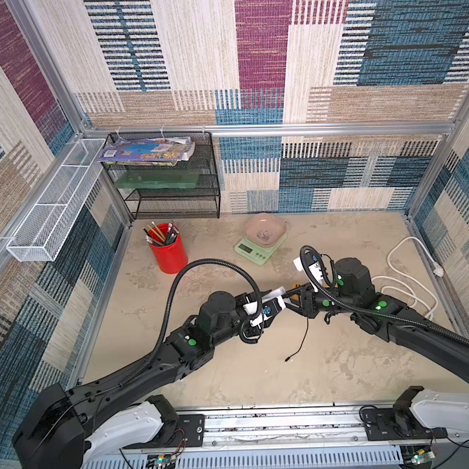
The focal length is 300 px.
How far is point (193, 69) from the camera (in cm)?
82.5
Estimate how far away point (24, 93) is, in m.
0.731
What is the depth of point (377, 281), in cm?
102.1
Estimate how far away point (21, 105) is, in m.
0.724
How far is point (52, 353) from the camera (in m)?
0.807
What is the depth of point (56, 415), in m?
0.460
